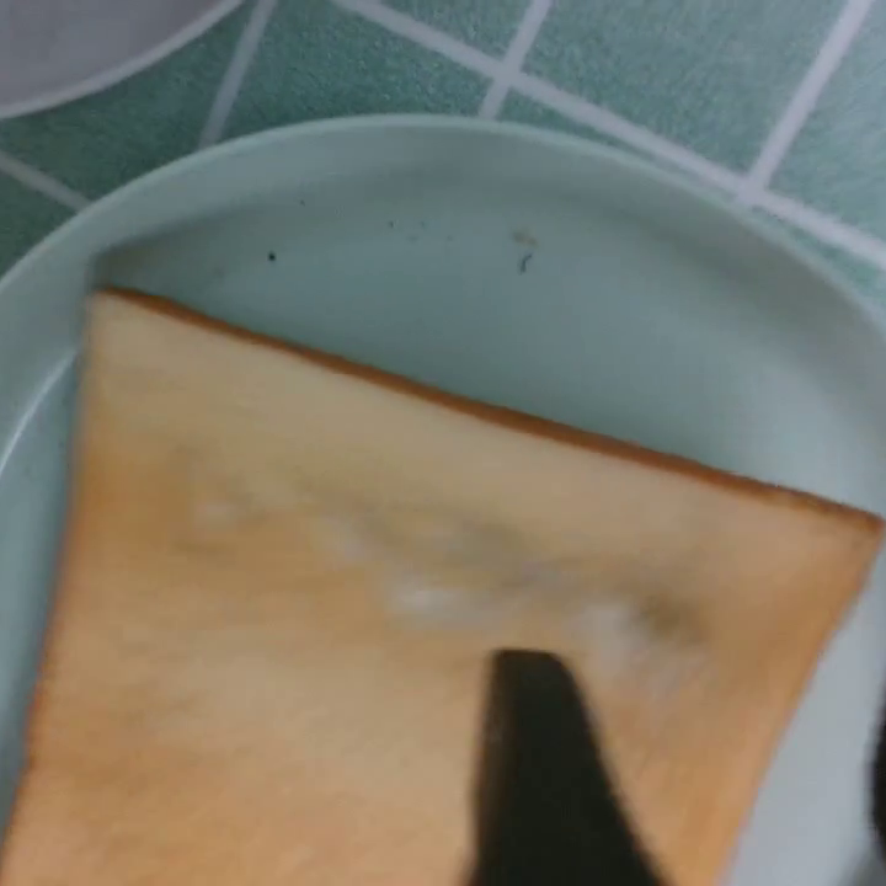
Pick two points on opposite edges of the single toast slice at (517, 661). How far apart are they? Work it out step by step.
Physical span ≈ 11.4 cm
Edge pixels: (56, 587), (795, 707)
Apparent span = sqrt((795 - 56)^2 + (707 - 587)^2) = 749 px
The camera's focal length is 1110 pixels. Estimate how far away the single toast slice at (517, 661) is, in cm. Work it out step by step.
Distance = focal length * physical span / apparent span = 1110 * 11.4 / 749 = 16.9 cm
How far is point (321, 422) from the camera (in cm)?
16.5
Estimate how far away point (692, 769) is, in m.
0.155
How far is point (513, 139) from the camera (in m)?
0.160
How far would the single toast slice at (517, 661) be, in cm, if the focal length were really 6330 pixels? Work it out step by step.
Distance = focal length * physical span / apparent span = 6330 * 11.4 / 749 = 96.3 cm
